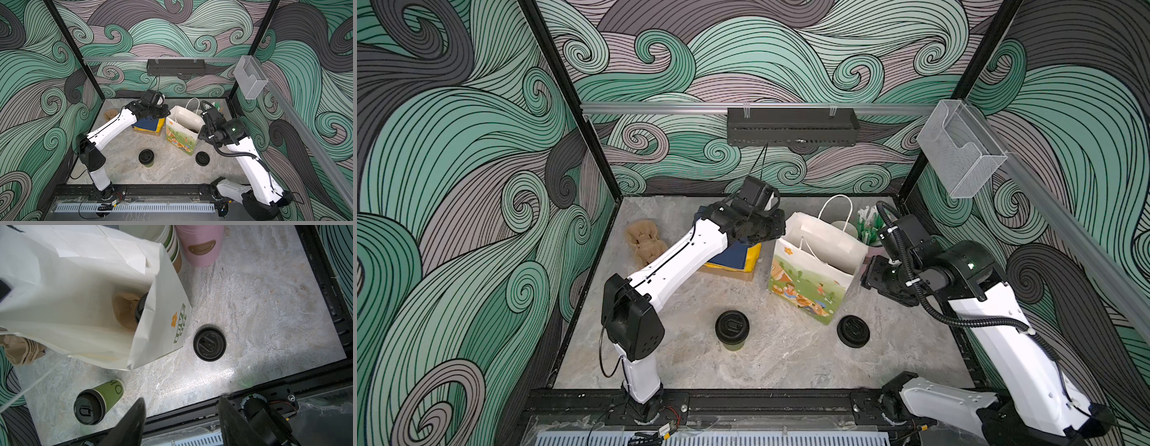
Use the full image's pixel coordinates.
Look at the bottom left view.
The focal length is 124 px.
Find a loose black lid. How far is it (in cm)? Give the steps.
Position in the image: (210, 344)
Edge pixels: (193, 344), (226, 344)
Size in the image = 226 - 193 = 33 px
Physical size ≈ 8.7 cm
Depth = focal length × physical size / size in the image = 124 × 8.7 / 33 = 32.7 cm
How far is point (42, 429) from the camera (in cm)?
53.1
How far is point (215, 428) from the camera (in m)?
0.363
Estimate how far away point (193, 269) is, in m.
0.357
